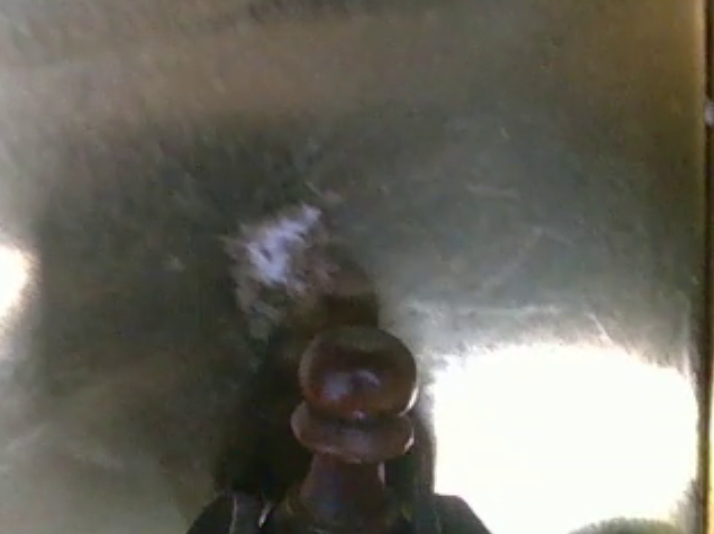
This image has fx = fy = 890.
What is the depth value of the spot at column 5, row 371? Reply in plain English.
Around 88 mm.

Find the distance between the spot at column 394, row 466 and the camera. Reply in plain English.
The camera is 97 mm from the spot at column 394, row 466.

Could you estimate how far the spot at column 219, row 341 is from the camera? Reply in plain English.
Depth: 89 mm.

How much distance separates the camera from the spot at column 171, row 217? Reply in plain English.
About 84 mm from the camera.

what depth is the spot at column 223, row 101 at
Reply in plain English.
Around 81 mm.

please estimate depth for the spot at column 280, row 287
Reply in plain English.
It's roughly 88 mm from the lens.

